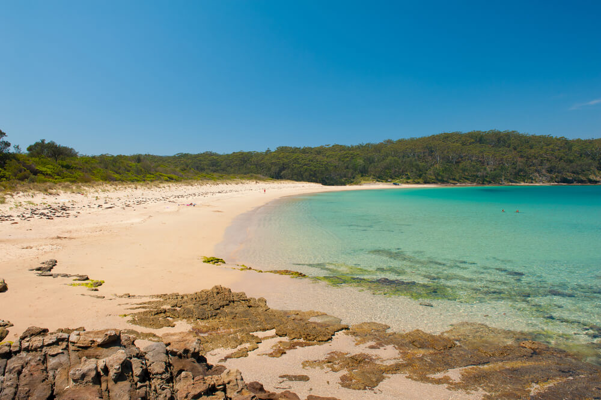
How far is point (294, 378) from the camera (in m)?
3.162
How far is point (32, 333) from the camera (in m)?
2.834
